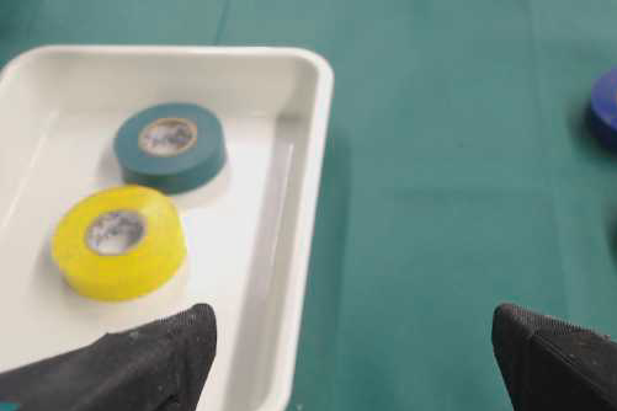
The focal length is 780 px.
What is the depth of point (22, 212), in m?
0.509
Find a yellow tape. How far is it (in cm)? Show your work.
Pixel: (117, 245)
Edges: (56, 265), (180, 223)
Span in the image = sqrt((180 - 56)^2 + (265 - 223)^2) = 131 px
Real span ≈ 7.5 cm
Depth = focal length * real span / span in the image = 780 * 7.5 / 131 = 44.7 cm
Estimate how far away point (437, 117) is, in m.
0.550
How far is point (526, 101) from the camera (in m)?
0.556
